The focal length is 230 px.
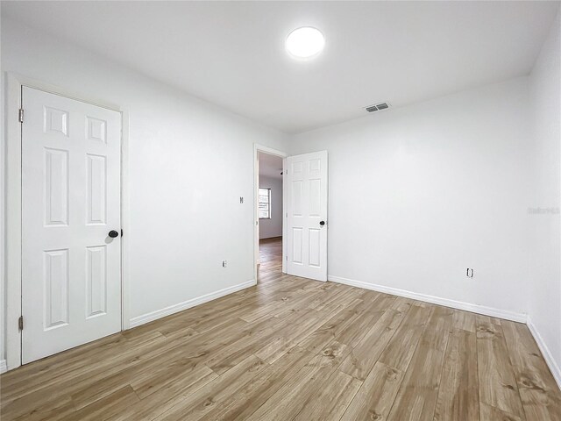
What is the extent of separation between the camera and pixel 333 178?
3.86 m

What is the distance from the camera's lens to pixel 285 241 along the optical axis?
4.34 metres

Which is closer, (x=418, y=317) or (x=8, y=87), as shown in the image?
(x=8, y=87)

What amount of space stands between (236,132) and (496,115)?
313 cm

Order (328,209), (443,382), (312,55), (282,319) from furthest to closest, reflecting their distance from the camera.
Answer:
(328,209) > (282,319) > (312,55) > (443,382)

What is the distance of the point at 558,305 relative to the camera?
1624mm

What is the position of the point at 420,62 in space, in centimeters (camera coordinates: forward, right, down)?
(220, 132, -139)

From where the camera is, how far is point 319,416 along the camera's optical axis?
1334mm

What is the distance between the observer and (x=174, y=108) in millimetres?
2680

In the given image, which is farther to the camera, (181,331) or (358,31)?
(181,331)

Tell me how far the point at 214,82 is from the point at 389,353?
312 cm

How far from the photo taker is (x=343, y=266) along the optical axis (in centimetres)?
375

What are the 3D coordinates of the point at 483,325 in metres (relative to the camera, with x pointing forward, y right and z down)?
(2.37, 2.07, 1.17)

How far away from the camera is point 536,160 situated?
2.22 metres

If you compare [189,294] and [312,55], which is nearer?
[312,55]

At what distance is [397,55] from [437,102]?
1.22 meters

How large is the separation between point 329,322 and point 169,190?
7.42ft

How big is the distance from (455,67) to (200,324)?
3620 millimetres

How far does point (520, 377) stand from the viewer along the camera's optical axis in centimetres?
165

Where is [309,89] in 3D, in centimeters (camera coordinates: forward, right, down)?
(272, 34, -141)

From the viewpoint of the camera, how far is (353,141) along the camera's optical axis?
11.9 ft

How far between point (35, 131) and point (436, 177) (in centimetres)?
401

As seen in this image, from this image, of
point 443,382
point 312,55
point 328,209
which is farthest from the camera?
point 328,209
